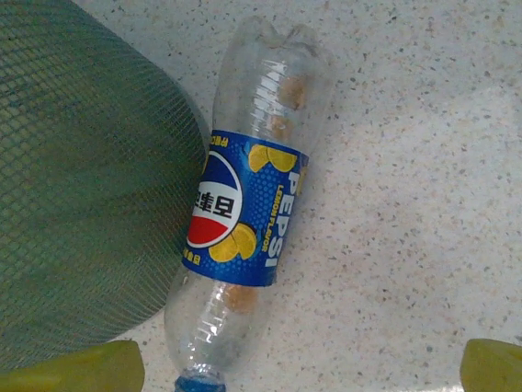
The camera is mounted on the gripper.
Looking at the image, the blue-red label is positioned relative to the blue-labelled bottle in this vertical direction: down.
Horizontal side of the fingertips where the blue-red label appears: left
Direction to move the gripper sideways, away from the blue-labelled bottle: right.
